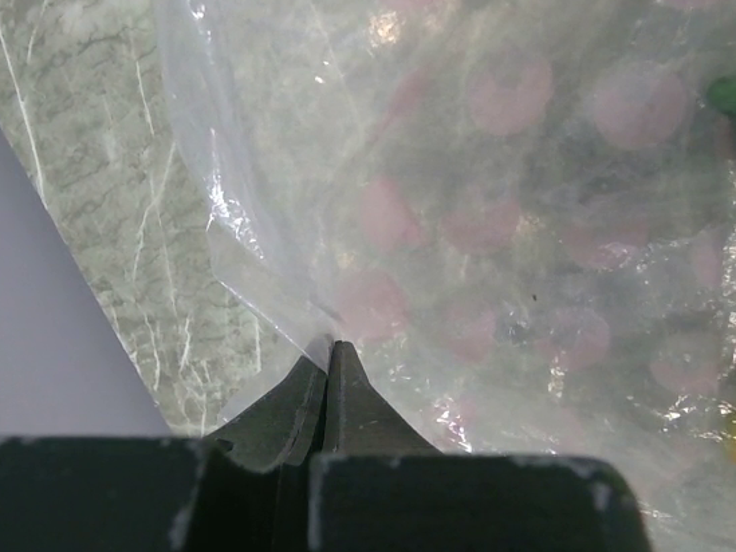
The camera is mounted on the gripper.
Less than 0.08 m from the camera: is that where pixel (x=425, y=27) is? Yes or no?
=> No
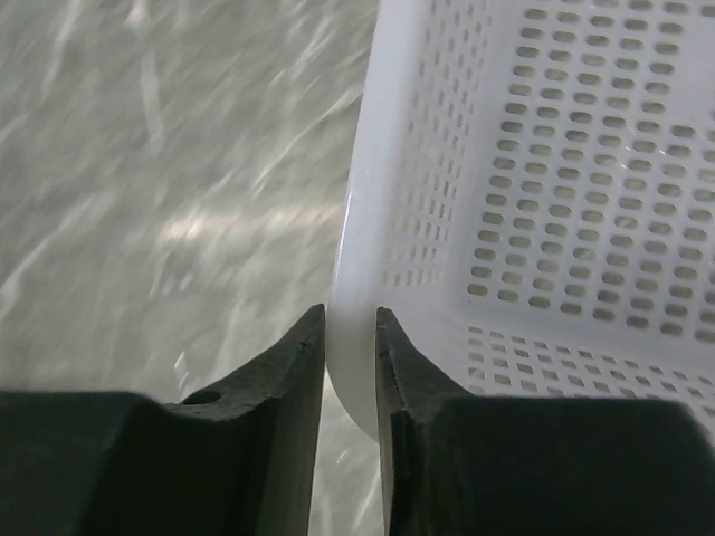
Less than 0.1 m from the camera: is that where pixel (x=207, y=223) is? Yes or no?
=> No
